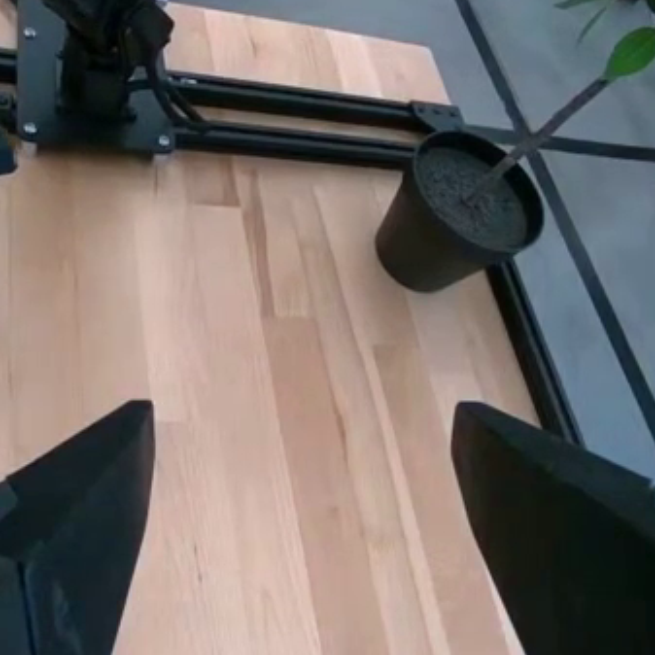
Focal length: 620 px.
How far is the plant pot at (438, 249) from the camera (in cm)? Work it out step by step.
True size ≈ 11.6 cm
Edge pixels: (422, 143), (478, 270)
Size in pixels = √((478 - 422)² + (270 - 143)²) = 139 px
Depth = focal length · true size / size in pixels = 620 · 11.6 / 139 = 51.7 cm
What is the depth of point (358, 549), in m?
0.443
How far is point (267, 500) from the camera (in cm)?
43.8
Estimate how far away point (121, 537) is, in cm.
8.9
